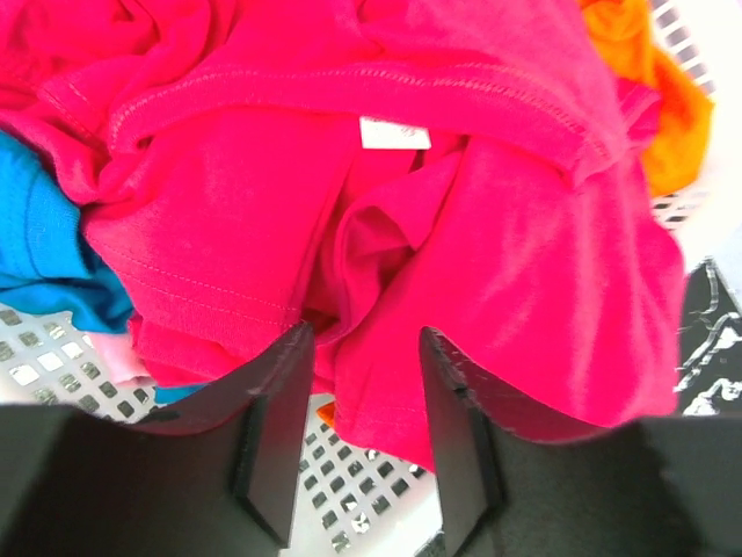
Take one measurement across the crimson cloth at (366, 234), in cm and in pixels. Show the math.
Physical span ~ 24.2 cm
Edges: (84, 234), (669, 234)
Span in pixels = 669 - 84 = 585 px
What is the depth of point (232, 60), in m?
0.15
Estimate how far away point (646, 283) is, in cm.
18.9
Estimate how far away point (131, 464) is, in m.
0.04
